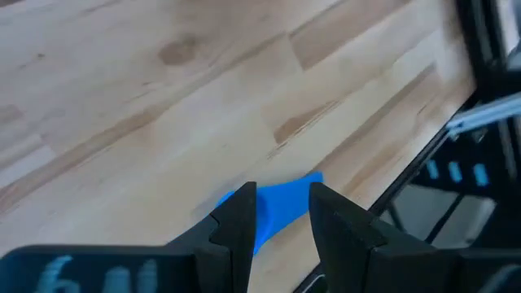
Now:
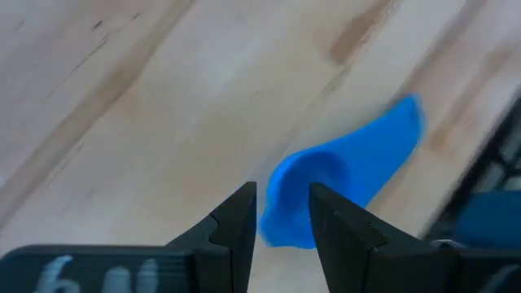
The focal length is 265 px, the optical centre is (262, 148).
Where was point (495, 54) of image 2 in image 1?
[374, 161]
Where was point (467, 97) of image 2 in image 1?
[354, 183]
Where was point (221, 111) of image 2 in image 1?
[199, 152]
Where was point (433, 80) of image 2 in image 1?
[334, 167]
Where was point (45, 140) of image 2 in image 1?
[87, 140]
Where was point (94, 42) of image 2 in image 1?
[138, 93]
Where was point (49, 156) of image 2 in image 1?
[85, 151]
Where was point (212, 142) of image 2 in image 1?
[188, 169]
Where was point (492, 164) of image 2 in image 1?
hidden
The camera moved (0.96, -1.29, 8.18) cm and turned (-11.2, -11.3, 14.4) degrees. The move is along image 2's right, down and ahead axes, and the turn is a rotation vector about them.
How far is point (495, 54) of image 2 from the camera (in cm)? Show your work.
Same point in image 1: (374, 161)
Lens distortion: small
Without the rotation = (374, 161) rotated by (11.2, 11.3, -14.4) degrees = (438, 68)
Shift in x = 438 - 495 = -57 px
Pixels from centre = 438 - 262 = 176 px
Depth = (focal length * move right - pixels from centre * move ahead) / shift = (265 * 0.96 - 176 * 8.18) / (-57) = (254.4 - 1439.68) / (-57) = -1185.28 / (-57) = 20.8 cm
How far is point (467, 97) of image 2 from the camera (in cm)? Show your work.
Same point in image 1: (354, 183)
Lens distortion: small
Without the rotation = (354, 183) rotated by (11.2, 11.3, -14.4) degrees = (417, 99)
Shift in x = 417 - 467 = -50 px
Pixels from centre = 417 - 262 = 155 px
Depth = (focal length * move right - pixels from centre * move ahead) / shift = (265 * 0.96 - 155 * 8.18) / (-50) = (254.4 - 1267.9) / (-50) = -1013.5 / (-50) = 20.3 cm
